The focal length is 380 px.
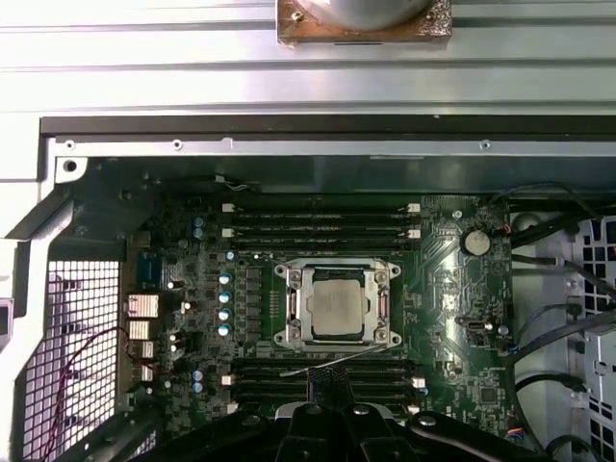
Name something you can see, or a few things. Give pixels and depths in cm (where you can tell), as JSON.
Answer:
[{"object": "cover", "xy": [337, 274], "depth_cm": 30.9}, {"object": "cpu", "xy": [337, 306], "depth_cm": 30.4}, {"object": "thin lever", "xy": [331, 364]}]

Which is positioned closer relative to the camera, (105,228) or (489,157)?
(489,157)

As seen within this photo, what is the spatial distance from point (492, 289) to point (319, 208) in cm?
15.7

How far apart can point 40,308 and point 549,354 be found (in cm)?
36.6

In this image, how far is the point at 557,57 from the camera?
0.337 m

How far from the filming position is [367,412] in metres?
0.111

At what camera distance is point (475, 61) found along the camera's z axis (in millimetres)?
343

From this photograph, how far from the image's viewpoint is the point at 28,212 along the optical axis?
173mm

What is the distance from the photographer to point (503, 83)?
0.339 meters

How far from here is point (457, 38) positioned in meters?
0.345

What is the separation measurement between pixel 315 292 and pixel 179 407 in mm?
146

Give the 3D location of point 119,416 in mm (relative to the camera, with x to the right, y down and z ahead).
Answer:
(-137, 134, 279)

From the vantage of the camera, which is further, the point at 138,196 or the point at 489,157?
the point at 138,196

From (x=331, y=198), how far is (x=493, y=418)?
22.0 cm

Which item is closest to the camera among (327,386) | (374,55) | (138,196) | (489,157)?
(327,386)

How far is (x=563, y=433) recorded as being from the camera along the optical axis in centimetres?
31.4

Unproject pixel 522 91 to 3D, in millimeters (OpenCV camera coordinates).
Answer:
(193, -128, 338)

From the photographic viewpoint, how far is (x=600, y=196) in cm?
29.7
